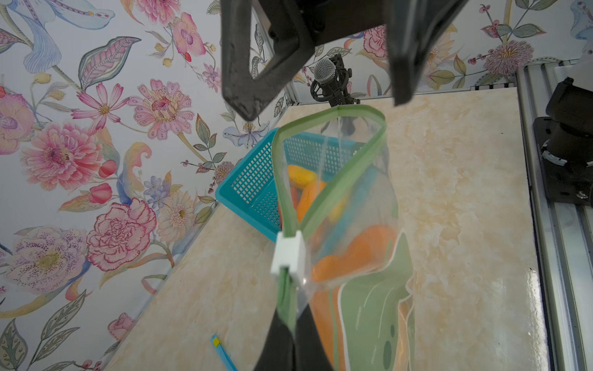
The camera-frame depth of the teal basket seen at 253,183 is 23.3 in.
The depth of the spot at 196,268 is 21.1 in.
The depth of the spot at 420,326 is 12.2 in.
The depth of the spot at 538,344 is 10.2 in.
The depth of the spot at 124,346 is 18.6 in.
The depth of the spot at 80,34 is 15.9 in.
